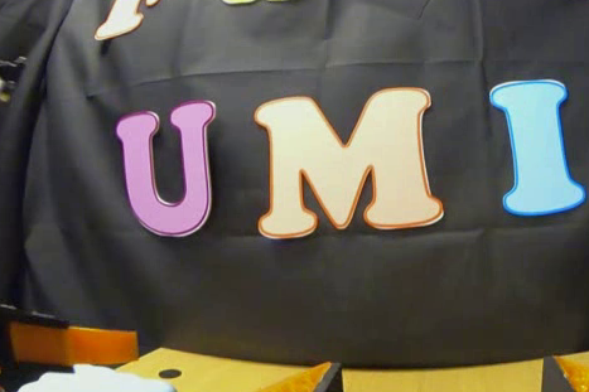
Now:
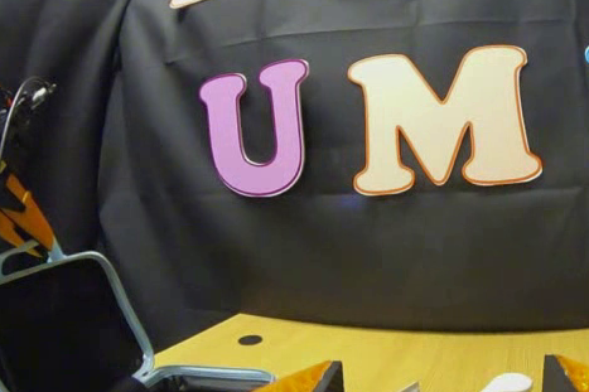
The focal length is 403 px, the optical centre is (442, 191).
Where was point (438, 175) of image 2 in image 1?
[340, 219]
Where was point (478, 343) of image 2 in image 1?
[389, 378]
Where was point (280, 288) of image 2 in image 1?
[194, 325]
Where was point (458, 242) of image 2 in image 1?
[361, 284]
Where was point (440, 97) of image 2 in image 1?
[343, 141]
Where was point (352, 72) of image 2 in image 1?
[259, 114]
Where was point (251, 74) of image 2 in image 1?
[163, 114]
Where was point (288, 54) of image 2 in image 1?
[198, 95]
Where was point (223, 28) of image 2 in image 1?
[141, 64]
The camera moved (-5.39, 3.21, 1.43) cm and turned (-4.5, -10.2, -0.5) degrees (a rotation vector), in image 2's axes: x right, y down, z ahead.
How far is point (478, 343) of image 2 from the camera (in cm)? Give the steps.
Match in image 1: (389, 378)
Lens distortion: too large to triangulate
Estimated depth ~ 75.9 cm
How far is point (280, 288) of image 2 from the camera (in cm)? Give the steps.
Match in image 1: (194, 325)
Lens distortion: too large to triangulate
Estimated depth ~ 86.9 cm
